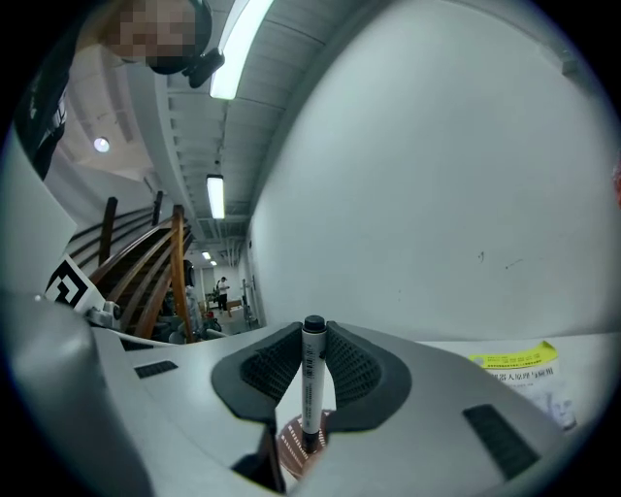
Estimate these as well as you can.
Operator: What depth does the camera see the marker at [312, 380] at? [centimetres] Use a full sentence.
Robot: The z-distance from the camera to the marker at [312, 380] is 9.3cm.
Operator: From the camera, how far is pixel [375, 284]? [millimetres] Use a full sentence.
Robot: The distance from the camera to pixel [375, 284] is 511mm.
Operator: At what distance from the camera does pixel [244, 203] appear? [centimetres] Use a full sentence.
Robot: The range from the camera to pixel [244, 203] is 300.5cm.
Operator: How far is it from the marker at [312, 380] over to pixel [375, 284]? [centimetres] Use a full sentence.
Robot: A string stretched from the marker at [312, 380] to pixel [375, 284] would measure 47.8cm.
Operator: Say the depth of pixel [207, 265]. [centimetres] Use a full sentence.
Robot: Pixel [207, 265] sits 385.8cm from the camera.
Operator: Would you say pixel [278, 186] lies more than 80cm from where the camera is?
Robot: Yes.
